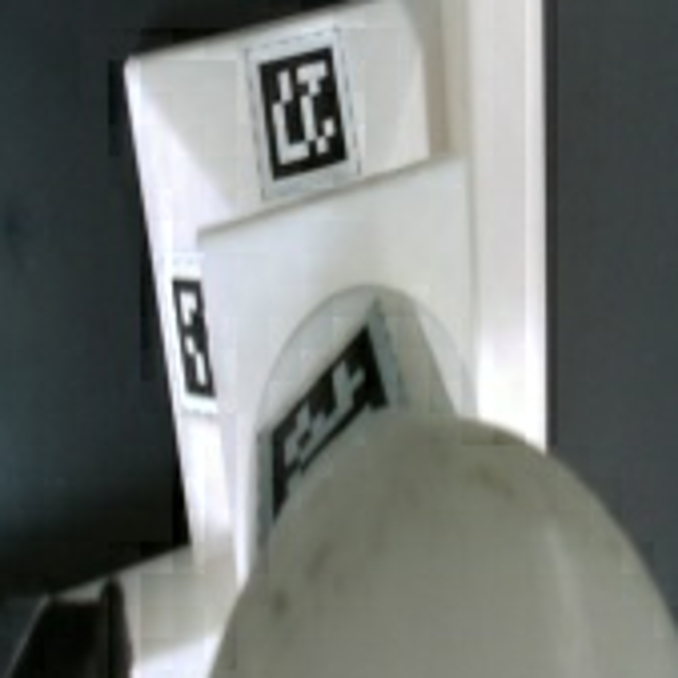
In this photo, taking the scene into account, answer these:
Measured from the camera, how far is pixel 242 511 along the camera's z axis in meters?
0.137

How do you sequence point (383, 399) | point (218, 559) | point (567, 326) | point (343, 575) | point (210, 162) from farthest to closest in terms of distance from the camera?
point (567, 326)
point (218, 559)
point (210, 162)
point (383, 399)
point (343, 575)

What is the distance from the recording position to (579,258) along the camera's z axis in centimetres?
21.4

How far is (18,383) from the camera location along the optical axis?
18.5 cm

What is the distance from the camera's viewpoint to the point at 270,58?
0.170m

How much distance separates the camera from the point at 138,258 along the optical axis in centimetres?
18.5

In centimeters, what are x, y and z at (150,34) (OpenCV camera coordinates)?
(-5.1, -4.7, 17.4)

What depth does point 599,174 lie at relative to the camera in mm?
210

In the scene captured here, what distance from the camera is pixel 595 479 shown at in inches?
9.20

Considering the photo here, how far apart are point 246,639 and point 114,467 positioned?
14.4cm

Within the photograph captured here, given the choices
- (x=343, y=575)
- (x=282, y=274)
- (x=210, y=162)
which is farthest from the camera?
(x=210, y=162)

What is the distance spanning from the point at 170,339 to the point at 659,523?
7.41 inches

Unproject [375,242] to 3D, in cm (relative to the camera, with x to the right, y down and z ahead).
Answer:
(0.8, -1.1, 13.1)

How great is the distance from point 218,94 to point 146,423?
0.063 m

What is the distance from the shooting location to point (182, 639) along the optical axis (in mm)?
178

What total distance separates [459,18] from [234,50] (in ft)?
0.197

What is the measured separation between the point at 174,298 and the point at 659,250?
166 millimetres

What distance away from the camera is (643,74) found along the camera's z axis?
0.676 ft

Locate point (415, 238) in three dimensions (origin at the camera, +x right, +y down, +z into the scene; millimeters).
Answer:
(16, -12, 133)

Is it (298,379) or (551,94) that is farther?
(551,94)

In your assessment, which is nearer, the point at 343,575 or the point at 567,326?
the point at 343,575

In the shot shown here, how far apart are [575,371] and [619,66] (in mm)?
61

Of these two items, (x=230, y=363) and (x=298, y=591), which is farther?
(x=230, y=363)
